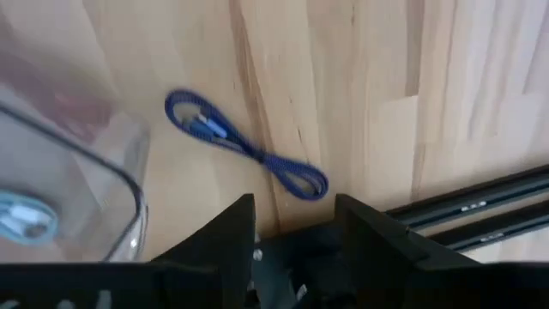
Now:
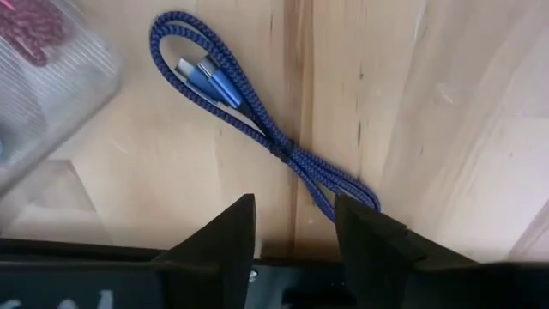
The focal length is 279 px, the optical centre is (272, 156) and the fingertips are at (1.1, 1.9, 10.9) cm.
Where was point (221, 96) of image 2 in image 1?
[214, 133]
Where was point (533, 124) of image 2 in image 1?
[388, 106]
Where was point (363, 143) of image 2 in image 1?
[303, 140]
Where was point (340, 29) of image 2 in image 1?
[272, 78]
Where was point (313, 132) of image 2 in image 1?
[272, 140]
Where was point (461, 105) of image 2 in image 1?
[348, 106]
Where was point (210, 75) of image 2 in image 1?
[204, 122]
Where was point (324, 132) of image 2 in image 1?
[279, 139]
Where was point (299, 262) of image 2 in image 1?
[289, 235]
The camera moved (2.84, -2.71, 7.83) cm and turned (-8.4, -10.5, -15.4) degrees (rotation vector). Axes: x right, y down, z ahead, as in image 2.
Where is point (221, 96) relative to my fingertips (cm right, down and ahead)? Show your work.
Match in image 1: (214, 133)
Lens distortion: small
With the camera's turn undone = (214, 133) rotated by (8.4, 10.5, 15.4) degrees = (278, 84)
Parallax in x = 278 - 221 = 57 px
Pixels from centre = 278 - 272 = 6 px
Depth = (focal length * move right - pixels from centre * move ahead) / parallax = (279 * 2.84 - 6 * 7.83) / 57 = (792.36 - 46.98) / 57 = 745.38 / 57 = 13.1 cm
Right of the camera = (x - centre x) * depth / focal length = (221 - 272) * 13.1 / 279 = -2.4 cm
Down from the camera = (y - centre y) * depth / focal length = (96 - 156) * 13.1 / 279 = -2.8 cm
From the fingertips = (right, down, depth) - fingertips = (-2.4, -2.8, 13.1) - (1.1, 1.9, 10.9) = (-3.5, -4.7, 2.2) cm
Would closing now pinch that exact spot? no
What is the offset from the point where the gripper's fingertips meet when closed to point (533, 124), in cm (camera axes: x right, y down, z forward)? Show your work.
Match in image 1: (388, 106)
Lens distortion: small
With the camera's turn undone = (388, 106) rotated by (8.4, 10.5, 15.4) degrees = (475, 100)
Parallax in x = 475 - 533 = -58 px
Pixels from centre = 475 - 272 = 203 px
Depth = (focal length * move right - pixels from centre * move ahead) / parallax = (279 * 2.84 - 203 * 7.83) / (-58) = (792.36 - 1589.49) / (-58) = -797.13 / (-58) = 13.7 cm
Right of the camera ≈ 13.0 cm
Down from the camera ≈ -1.6 cm
From the fingertips = (right, down, depth) - fingertips = (13.0, -1.6, 13.7) - (1.1, 1.9, 10.9) = (11.9, -3.5, 2.8) cm
Would closing now pinch that exact spot? no
